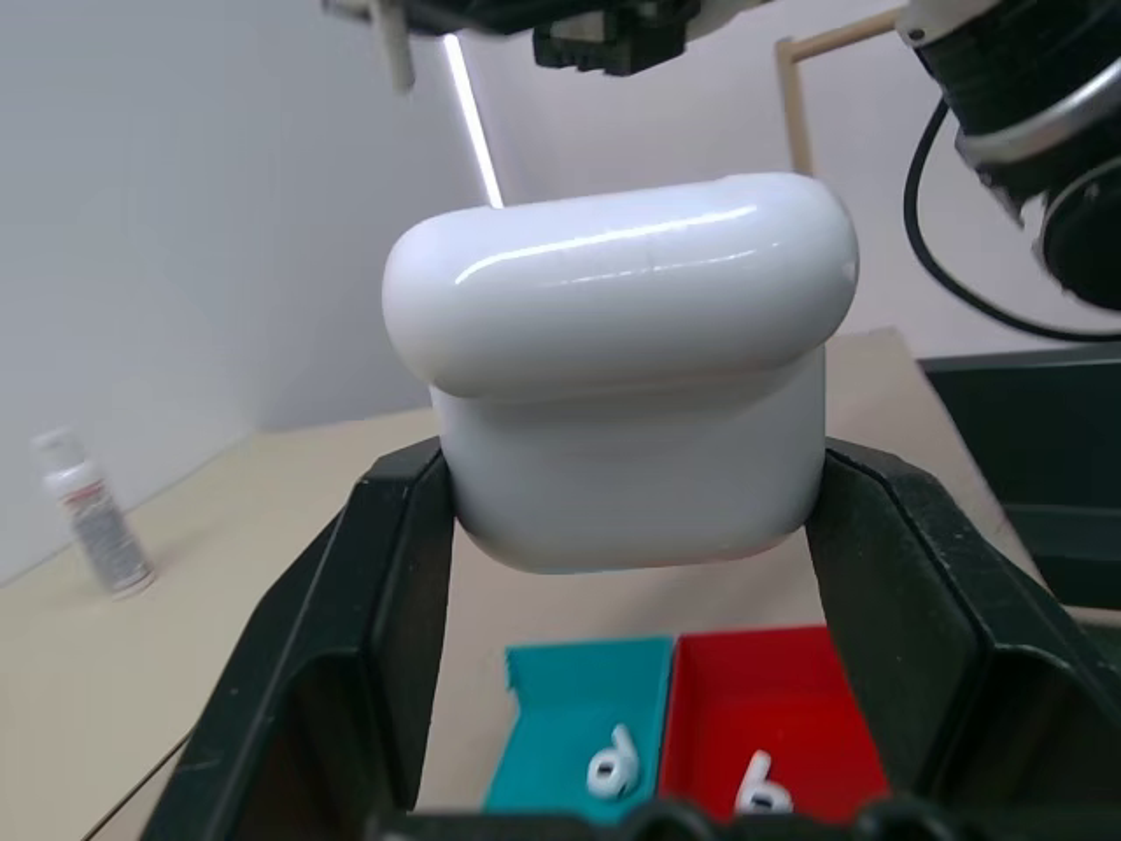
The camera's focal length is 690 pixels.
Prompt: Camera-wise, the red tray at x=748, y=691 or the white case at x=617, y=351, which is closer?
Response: Closer: the white case

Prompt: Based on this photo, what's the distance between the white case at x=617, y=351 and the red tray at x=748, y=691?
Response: It comes to 224mm.

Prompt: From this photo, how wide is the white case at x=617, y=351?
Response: Just about 47mm.

